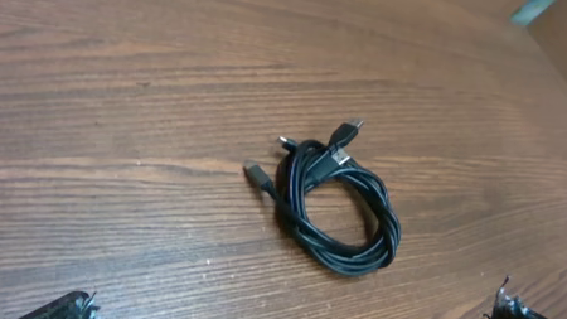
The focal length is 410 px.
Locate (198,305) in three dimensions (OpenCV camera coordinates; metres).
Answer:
(-0.055, 0.095, 0.264)

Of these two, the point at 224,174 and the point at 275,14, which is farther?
the point at 275,14

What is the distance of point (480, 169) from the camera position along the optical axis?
52.0 cm

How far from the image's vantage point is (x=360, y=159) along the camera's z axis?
0.418m

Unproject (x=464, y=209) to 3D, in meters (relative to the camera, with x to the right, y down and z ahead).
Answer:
(0.205, 0.057, 0.455)

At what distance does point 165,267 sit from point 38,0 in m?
0.246

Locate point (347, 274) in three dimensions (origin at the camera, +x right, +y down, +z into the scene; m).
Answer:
(0.051, 0.092, 0.324)

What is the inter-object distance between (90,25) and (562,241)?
1.962 feet

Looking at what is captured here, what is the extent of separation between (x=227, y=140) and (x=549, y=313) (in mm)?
390

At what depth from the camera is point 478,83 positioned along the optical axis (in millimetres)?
659

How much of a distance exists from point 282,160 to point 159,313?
16.7 centimetres

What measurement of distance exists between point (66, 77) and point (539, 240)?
0.542 m

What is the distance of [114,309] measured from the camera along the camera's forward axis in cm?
24.1

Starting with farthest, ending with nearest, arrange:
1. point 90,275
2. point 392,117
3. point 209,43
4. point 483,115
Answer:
point 483,115, point 392,117, point 209,43, point 90,275

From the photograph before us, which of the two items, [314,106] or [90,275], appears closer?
[90,275]

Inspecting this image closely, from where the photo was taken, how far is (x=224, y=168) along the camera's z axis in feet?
1.096

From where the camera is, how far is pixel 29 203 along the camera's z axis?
0.830 feet

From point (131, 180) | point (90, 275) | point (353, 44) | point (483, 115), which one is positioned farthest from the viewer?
point (483, 115)

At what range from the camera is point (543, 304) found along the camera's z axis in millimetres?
429

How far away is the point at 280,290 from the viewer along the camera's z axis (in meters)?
0.297

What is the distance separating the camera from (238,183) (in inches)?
13.10

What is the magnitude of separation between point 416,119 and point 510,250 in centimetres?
18.9

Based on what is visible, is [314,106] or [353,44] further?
[353,44]
